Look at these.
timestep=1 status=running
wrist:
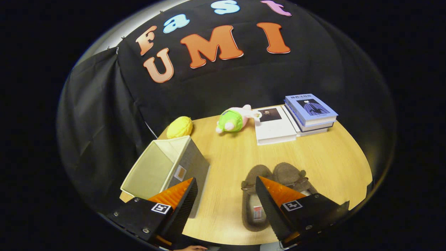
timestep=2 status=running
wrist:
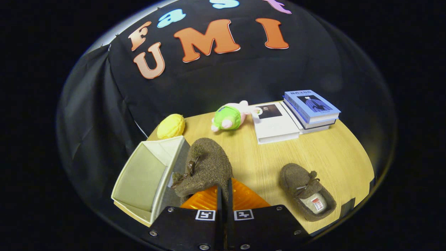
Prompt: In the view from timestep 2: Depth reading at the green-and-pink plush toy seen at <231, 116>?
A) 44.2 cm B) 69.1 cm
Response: A)

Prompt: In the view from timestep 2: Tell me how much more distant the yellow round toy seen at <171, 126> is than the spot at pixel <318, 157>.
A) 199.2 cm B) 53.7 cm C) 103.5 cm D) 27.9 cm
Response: D)

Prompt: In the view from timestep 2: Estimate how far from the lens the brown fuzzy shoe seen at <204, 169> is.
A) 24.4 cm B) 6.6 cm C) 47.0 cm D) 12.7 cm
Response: D)

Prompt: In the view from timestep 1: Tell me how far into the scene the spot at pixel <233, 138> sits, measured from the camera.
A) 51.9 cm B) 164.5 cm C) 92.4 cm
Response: A)

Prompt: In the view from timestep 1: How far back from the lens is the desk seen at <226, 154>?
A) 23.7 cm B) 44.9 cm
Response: B)

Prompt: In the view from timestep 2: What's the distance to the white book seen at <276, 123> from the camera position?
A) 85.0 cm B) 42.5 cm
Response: B)

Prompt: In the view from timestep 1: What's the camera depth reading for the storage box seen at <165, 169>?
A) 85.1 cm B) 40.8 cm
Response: B)

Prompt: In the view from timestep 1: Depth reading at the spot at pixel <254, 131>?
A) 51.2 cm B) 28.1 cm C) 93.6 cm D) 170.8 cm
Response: A)

